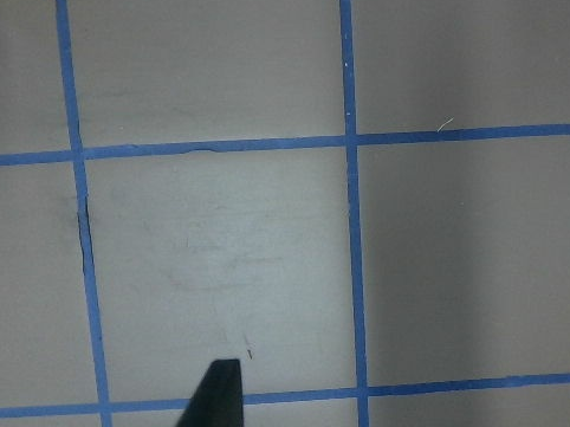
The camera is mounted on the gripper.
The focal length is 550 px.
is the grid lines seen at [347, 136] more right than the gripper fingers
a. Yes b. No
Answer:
b
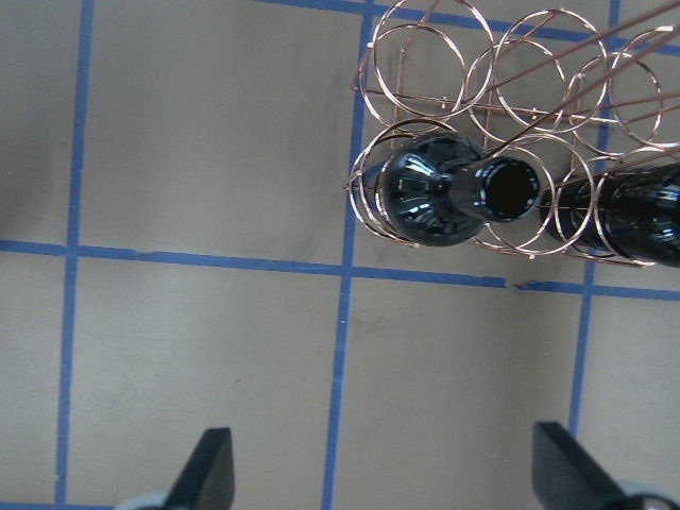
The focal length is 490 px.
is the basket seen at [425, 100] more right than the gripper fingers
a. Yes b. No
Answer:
a
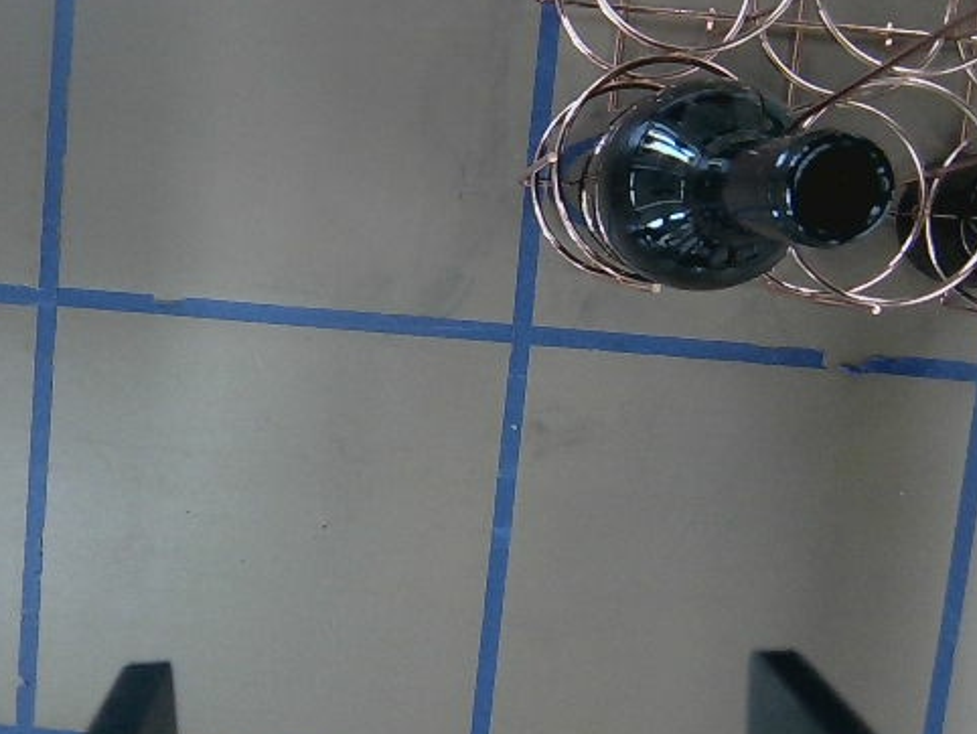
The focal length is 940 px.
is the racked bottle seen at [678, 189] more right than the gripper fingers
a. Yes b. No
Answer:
a
